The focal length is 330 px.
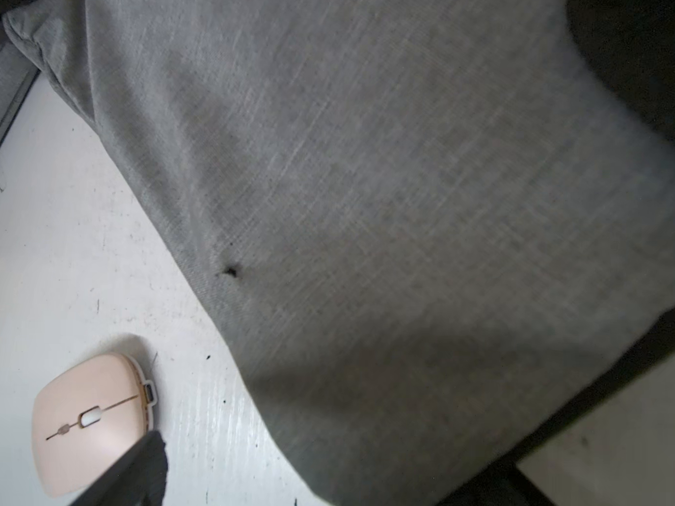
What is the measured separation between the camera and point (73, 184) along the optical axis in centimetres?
20.6

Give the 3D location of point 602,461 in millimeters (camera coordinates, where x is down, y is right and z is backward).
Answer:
(54, 72, -99)

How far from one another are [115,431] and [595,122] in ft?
0.705

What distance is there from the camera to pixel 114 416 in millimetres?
153

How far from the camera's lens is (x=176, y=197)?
0.453ft

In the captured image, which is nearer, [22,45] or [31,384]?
[22,45]

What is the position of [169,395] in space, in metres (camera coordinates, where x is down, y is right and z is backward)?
(0.069, -0.087, -0.159)

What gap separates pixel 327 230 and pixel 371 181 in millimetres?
19

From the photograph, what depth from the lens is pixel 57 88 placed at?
0.590ft

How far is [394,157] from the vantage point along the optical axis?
3.86 inches

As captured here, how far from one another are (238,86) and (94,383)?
0.161m

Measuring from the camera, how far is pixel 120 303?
17.8cm

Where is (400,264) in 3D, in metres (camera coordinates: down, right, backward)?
(0.003, 0.018, -0.100)

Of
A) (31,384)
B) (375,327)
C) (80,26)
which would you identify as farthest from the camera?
(31,384)

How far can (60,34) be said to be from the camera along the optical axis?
0.564ft

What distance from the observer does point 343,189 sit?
0.103m

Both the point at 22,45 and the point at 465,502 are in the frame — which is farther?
the point at 22,45

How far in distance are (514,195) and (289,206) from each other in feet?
0.208

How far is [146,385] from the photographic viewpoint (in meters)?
0.161

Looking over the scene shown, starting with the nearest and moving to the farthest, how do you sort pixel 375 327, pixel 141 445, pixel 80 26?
pixel 141 445 → pixel 375 327 → pixel 80 26

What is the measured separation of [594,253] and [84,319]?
0.805 feet

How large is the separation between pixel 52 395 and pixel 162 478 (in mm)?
142
